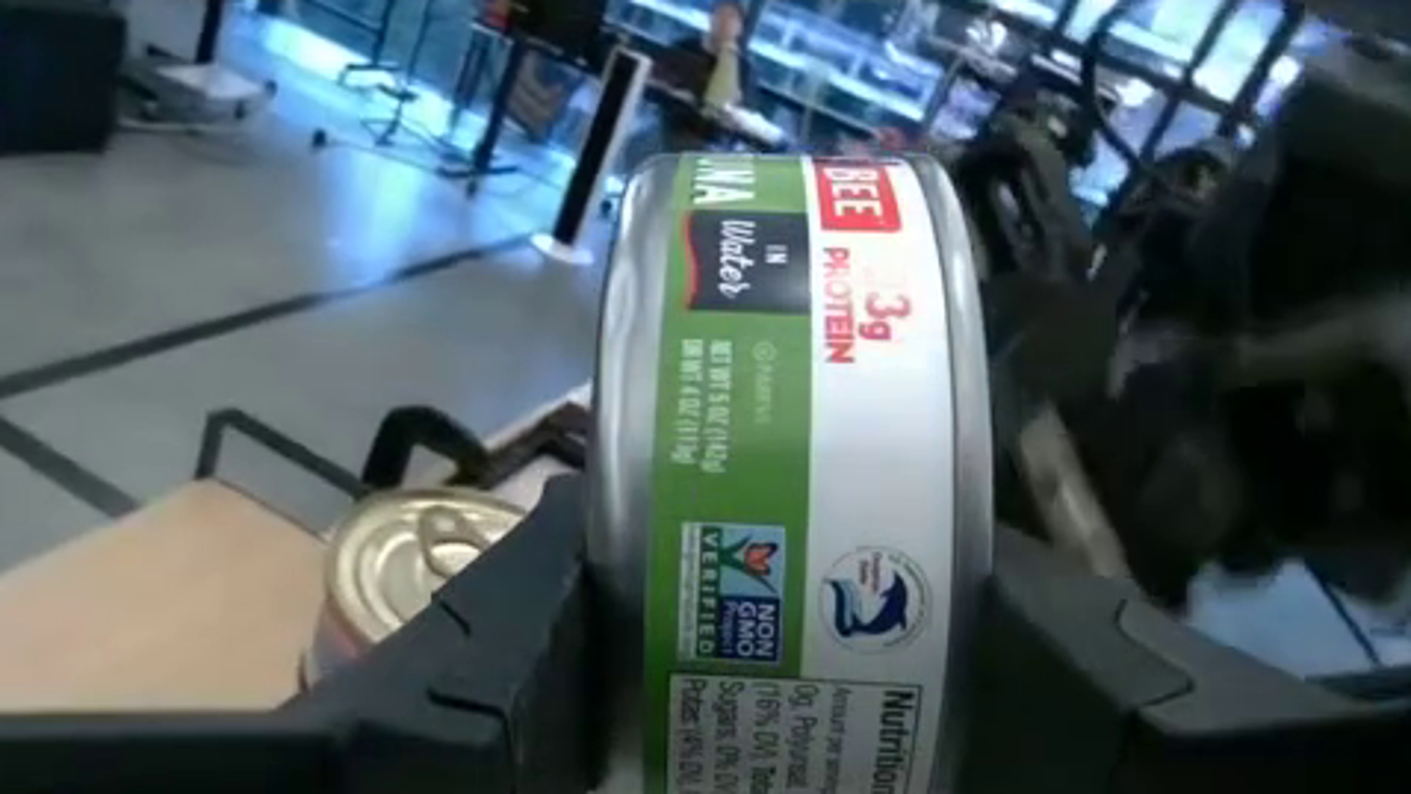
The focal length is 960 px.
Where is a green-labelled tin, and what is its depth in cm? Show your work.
Location: (792, 500)
Opposite edges: (592, 505), (991, 523)
Size in the image = √((991 − 592)² + (523 − 505)²) = 399 px
Actual size ≈ 3.3 cm
Distance = focal length × actual size / size in the image = 960 × 3.3 / 399 = 7.9 cm
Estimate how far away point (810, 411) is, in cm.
8.0
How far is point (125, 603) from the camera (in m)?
0.33
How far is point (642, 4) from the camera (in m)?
4.13
